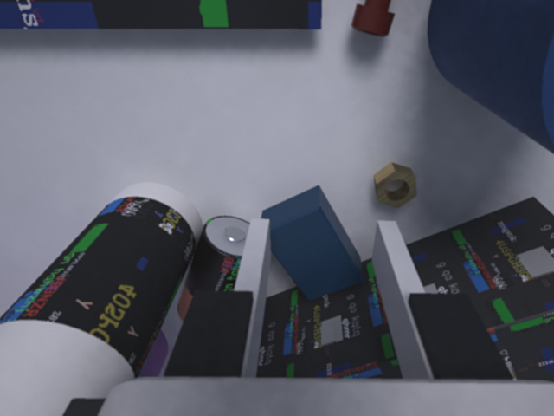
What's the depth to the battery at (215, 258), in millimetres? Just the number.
175

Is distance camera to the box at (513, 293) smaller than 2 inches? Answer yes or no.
no

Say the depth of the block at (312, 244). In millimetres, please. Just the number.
176

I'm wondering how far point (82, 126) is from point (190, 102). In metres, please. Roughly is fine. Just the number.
0.06

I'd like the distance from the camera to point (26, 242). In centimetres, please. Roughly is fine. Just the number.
22

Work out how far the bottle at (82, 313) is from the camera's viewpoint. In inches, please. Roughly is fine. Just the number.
5

